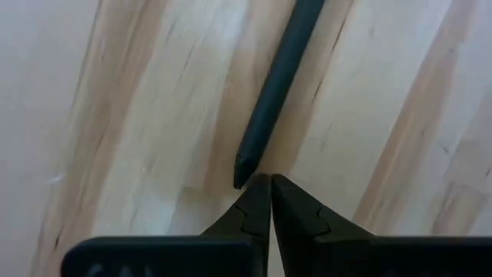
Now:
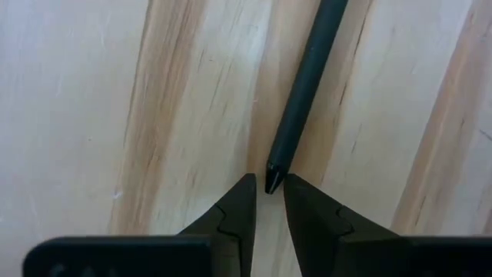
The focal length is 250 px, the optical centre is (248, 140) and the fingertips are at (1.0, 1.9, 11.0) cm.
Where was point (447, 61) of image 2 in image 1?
[416, 71]
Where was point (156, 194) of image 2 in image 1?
[105, 179]
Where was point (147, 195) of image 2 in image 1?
[94, 180]
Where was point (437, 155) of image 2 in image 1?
[397, 161]
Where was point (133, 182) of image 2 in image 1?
[78, 163]
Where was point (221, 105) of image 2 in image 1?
[188, 88]
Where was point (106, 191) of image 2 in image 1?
[45, 173]
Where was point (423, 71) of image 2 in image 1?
[393, 78]
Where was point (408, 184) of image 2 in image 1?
[369, 186]
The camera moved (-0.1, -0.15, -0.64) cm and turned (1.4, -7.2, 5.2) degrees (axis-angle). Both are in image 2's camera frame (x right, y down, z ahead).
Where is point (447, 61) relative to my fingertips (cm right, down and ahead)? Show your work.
Same point in image 1: (416, 71)
Lens distortion: small, but the shift is too small to rely on once the turn is undone
Estimated depth ≈ 11.2 cm
Right of the camera ≈ 9.1 cm
Down from the camera ≈ -3.6 cm
Offset = (right, down, depth) - fingertips = (9.1, -3.6, 11.2) - (1.0, 1.9, 11.0) = (8.1, -5.5, 0.2) cm
Would the fingertips close on that exact spot? no
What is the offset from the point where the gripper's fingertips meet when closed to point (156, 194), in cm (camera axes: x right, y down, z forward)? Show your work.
Same point in image 1: (105, 179)
Lens distortion: small
Corrected for the turn = (105, 179) rotated by (-1.4, 7.2, -5.2) degrees = (148, 194)
Parallax in x = 148 - 156 = -8 px, too small to triangulate
Estimated depth ≈ 10.0 cm
Right of the camera = (x - centre x) · depth / focal length = (156 - 248) · 10.0 / 250 = -3.7 cm
Down from the camera = (y - centre y) · depth / focal length = (194 - 140) · 10.0 / 250 = 2.2 cm
Offset = (right, down, depth) - fingertips = (-3.7, 2.2, 10.0) - (1.0, 1.9, 11.0) = (-4.7, 0.3, -1.0) cm
Would the fingertips close on that exact spot? maybe
